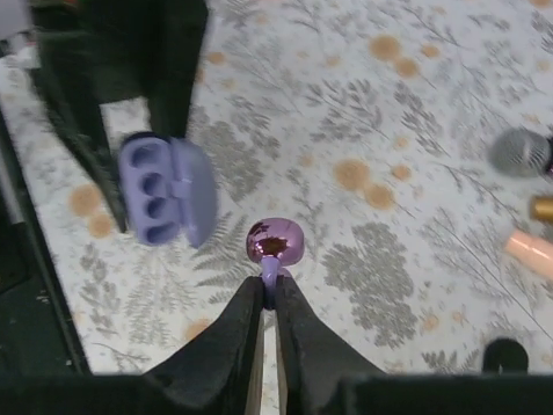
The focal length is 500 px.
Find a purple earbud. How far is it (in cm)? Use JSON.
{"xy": [276, 237], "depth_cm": 15.2}
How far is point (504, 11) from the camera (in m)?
0.627
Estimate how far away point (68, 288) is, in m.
0.535
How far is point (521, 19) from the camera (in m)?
0.620
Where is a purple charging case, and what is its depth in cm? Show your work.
Position in the image: (164, 164)
Edge pixels: (124, 197), (215, 184)
Span in the image = √((215 - 124)² + (197 - 184)²) = 92 px
Actual span ≈ 4.7 cm
Depth = focal length · actual span / span in the image = 500 · 4.7 / 92 = 25.5 cm
